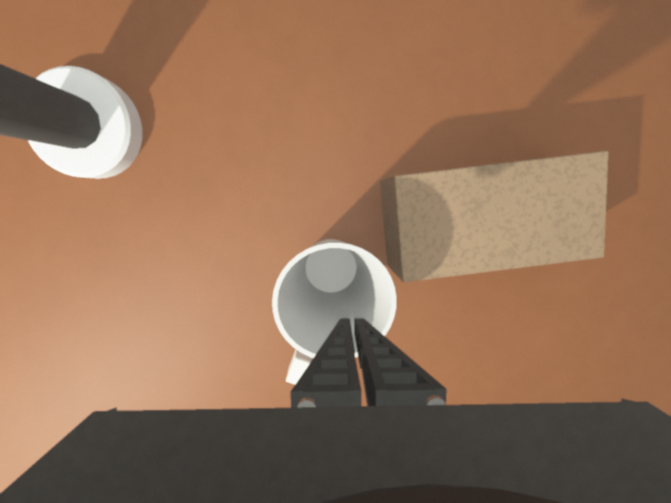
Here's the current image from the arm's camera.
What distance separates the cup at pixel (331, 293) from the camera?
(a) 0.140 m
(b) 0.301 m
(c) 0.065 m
(b)
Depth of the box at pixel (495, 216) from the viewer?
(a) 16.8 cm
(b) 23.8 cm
(b)
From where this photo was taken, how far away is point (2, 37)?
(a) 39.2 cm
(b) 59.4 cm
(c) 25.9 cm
(c)
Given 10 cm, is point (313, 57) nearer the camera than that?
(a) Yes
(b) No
(b)
